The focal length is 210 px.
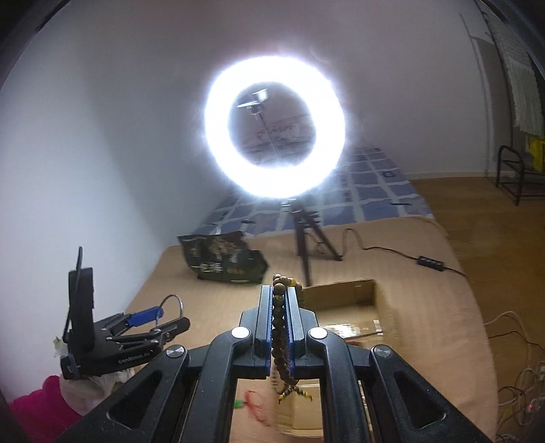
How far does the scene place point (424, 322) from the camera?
0.291 m

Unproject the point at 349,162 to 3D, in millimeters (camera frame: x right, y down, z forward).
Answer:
(451, -446, 1150)

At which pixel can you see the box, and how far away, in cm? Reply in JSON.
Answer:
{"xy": [341, 293], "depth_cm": 37.3}

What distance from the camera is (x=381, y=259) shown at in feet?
1.509

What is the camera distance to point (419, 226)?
1.661 ft

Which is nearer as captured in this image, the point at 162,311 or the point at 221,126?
the point at 162,311

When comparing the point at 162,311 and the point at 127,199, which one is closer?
the point at 162,311

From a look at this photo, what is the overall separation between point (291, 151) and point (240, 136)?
0.110m

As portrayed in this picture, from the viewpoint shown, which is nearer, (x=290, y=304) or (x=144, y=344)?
(x=290, y=304)

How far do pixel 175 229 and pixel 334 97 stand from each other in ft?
2.724

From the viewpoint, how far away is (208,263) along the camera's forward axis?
555 millimetres

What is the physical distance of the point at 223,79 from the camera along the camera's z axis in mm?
270

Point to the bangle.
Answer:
[171,300]

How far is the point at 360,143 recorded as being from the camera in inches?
54.87

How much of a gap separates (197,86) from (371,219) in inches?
48.71

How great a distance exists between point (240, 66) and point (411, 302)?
52.7cm

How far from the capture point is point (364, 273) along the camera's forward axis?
44.6 centimetres

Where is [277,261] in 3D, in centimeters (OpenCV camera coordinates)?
(0.9, 6.8, 57.9)

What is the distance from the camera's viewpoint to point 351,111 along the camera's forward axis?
4.145 ft
